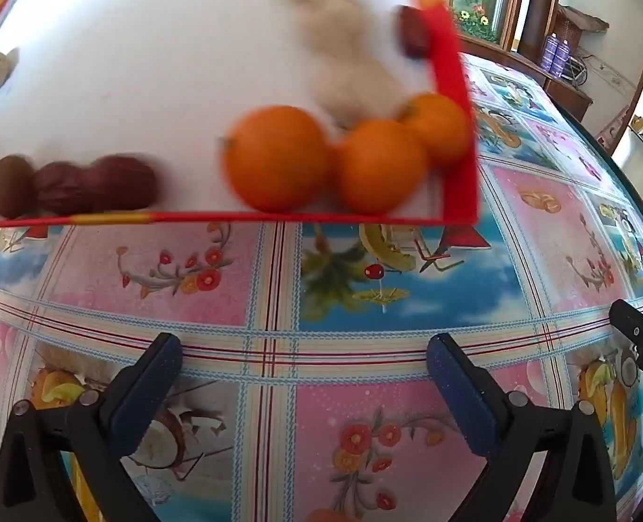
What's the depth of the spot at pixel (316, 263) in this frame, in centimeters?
It's roughly 13.7 centimeters from the lens.

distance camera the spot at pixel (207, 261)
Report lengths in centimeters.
13.4 centimeters.

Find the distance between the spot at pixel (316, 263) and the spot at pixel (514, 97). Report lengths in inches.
That's roughly 17.8 inches.

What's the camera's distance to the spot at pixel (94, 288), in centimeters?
About 11.9 centimeters from the camera.

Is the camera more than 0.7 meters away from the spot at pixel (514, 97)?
no

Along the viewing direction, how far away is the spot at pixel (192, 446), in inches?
Around 3.4 inches.

